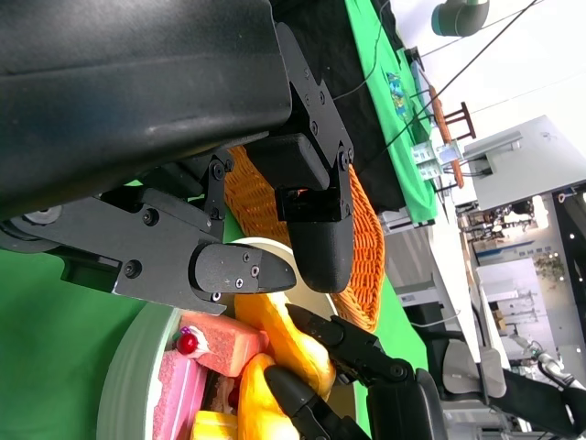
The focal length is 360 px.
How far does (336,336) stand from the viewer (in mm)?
263

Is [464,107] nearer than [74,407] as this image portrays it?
No

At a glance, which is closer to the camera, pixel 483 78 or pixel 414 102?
pixel 414 102

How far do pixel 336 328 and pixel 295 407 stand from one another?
61 mm

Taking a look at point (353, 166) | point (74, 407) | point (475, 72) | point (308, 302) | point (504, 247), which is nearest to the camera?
point (74, 407)

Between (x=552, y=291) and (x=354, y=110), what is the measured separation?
5.406 metres

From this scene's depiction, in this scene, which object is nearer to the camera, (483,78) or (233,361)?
(233,361)

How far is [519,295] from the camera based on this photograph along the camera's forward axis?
502.1 cm

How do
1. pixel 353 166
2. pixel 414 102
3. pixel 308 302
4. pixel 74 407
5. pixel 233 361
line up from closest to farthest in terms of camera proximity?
pixel 74 407
pixel 233 361
pixel 308 302
pixel 353 166
pixel 414 102

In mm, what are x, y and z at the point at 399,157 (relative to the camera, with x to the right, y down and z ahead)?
(271, -174, 971)

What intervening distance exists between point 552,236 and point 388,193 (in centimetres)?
491.4

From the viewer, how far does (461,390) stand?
5.606ft

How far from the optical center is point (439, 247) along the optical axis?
124.0 cm

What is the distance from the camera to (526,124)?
147.5cm

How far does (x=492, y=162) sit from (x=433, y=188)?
0.477m

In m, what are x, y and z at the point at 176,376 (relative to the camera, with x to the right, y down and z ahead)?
(-0.082, 0.102, 0.235)

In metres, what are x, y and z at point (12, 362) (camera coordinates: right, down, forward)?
(-0.156, 0.077, 0.192)

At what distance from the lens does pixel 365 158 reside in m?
0.992

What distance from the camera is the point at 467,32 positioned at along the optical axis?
1.340 m

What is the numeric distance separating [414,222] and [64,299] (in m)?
0.957

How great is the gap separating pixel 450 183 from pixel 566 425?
145.1cm

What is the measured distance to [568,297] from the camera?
15.930 ft

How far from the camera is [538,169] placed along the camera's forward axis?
4.091 ft
